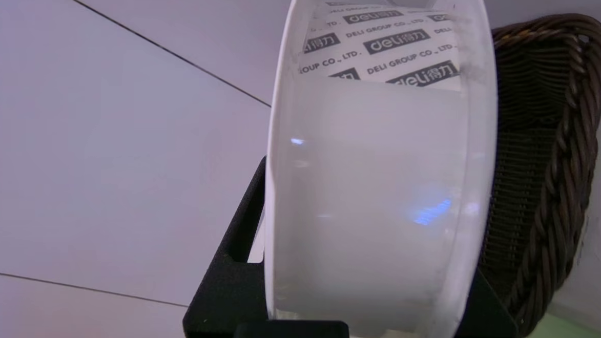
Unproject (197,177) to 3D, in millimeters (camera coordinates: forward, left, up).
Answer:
(580, 181, -15)

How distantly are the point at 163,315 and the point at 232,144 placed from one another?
0.324m

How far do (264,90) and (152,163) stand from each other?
22.2cm

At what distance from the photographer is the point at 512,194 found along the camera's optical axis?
278mm

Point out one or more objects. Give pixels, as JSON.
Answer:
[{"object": "tape roll", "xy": [379, 192]}, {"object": "dark basket", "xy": [548, 142]}]

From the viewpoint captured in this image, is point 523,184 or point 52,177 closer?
point 523,184

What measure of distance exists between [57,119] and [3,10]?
137 mm

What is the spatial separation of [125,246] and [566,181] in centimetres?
56.7

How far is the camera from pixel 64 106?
462 millimetres

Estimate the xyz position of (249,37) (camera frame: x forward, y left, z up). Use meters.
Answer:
(0.445, 0.068, 0.176)

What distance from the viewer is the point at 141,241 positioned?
1.785ft

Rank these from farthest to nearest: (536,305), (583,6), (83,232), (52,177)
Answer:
(83,232)
(52,177)
(583,6)
(536,305)

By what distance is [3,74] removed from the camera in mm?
416

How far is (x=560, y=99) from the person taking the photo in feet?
0.788

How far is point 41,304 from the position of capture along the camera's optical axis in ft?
1.583

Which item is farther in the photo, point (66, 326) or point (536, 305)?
point (66, 326)

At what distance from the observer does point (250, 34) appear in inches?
17.35

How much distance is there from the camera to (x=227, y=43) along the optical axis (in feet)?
1.540
